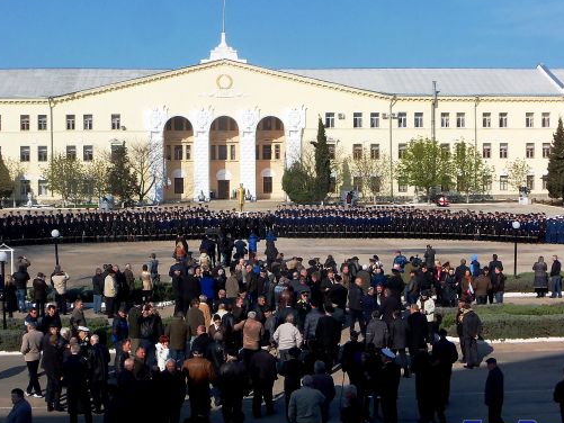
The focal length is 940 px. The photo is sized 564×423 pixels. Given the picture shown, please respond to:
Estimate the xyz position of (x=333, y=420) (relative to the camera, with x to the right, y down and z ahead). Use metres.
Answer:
(0.73, 2.93, 13.19)

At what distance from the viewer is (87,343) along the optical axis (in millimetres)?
13305

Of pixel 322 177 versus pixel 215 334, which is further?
pixel 322 177

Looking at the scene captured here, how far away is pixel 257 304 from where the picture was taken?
59.6ft

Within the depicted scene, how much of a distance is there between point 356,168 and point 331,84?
6820mm

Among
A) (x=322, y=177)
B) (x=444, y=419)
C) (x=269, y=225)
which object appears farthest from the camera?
(x=322, y=177)

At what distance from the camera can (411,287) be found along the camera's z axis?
21.0 meters

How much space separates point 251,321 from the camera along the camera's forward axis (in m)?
14.1

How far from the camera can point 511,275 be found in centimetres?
2798

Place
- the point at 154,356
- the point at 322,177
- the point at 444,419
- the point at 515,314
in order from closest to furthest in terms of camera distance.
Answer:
the point at 444,419
the point at 154,356
the point at 515,314
the point at 322,177

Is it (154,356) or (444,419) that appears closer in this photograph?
(444,419)

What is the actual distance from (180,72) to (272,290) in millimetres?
53813

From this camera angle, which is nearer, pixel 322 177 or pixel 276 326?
pixel 276 326

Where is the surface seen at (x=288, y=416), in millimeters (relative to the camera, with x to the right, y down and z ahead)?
(78, 2381, 10879)

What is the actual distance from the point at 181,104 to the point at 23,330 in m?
55.5

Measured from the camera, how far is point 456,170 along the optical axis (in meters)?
71.5

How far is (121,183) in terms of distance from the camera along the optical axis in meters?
66.1

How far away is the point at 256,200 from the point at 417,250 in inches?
1509

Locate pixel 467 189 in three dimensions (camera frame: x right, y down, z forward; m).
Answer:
(14.04, -1.66, 70.85)

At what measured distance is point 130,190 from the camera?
219 ft

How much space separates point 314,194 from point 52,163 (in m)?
19.6

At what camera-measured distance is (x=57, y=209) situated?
63.1m

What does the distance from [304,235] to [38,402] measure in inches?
1116
